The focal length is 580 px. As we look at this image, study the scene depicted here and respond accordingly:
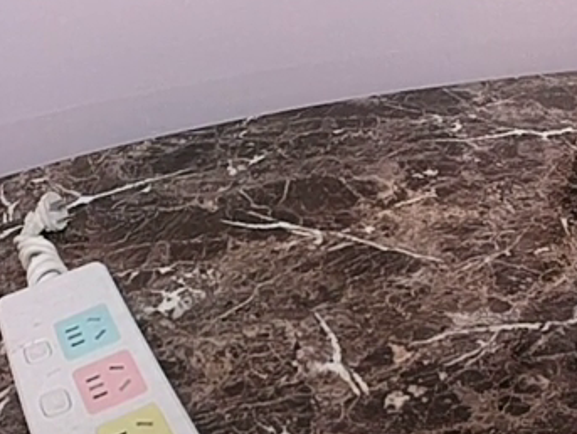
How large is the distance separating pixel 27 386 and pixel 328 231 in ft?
0.810

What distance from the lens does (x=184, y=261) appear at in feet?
1.353

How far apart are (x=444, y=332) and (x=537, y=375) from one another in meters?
0.066

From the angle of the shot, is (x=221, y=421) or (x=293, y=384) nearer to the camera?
(x=221, y=421)

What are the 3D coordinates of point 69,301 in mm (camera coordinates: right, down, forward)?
(-134, 50, 334)

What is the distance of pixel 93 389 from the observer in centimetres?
28.0

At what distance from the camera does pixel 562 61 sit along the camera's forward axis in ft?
2.587

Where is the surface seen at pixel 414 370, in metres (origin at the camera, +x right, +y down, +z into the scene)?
(0.075, 0.090, 0.326)

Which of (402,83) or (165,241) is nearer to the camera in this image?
(165,241)

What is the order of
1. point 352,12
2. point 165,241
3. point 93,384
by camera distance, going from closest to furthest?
point 93,384 < point 165,241 < point 352,12

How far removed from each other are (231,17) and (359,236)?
282mm

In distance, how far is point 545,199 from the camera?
477mm

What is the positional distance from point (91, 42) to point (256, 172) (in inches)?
8.24

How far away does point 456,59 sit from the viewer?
710 millimetres

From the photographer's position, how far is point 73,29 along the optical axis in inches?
20.07

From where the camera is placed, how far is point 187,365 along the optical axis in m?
0.331

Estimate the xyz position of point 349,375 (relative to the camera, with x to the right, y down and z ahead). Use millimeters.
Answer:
(35, 91, 324)

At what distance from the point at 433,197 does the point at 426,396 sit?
0.208 meters

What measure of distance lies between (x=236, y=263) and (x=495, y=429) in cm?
21.1

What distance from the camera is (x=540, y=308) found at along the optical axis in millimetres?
366

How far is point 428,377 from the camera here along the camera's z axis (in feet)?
1.056

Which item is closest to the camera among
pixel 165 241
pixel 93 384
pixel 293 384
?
pixel 93 384

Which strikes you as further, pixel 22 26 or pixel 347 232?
pixel 22 26
